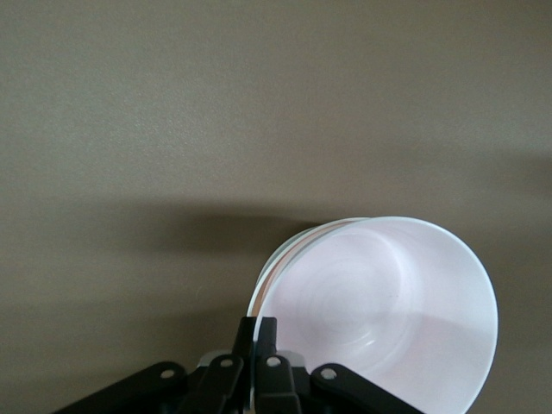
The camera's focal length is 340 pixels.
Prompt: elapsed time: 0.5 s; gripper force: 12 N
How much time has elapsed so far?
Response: The elapsed time is 0.5 s.

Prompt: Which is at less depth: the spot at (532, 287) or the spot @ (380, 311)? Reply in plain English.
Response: That would be the spot @ (380, 311).

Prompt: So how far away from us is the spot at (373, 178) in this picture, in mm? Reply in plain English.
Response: It's about 221 mm away.

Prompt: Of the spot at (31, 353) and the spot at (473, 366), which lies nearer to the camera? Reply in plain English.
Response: The spot at (473, 366), it seems.

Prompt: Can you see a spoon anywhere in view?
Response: No, there's no spoon.

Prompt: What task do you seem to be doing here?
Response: I seem to be gripping a stack of nested cups or bowls by the rim to move or separate them.

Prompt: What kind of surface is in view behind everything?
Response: A plain, smooth grey-brown surface

